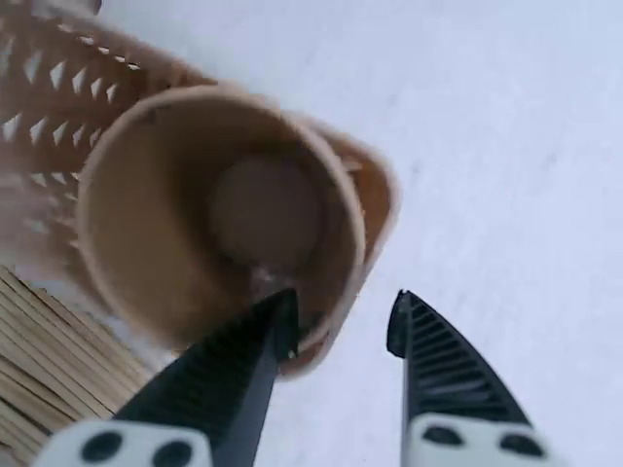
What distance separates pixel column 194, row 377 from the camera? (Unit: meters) about 0.094 meters
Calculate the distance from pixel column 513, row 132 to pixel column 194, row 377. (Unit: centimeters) about 26.5 centimeters
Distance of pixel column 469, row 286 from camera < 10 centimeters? no
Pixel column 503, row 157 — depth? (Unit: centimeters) about 28.7 centimeters
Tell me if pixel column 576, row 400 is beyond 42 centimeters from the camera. no
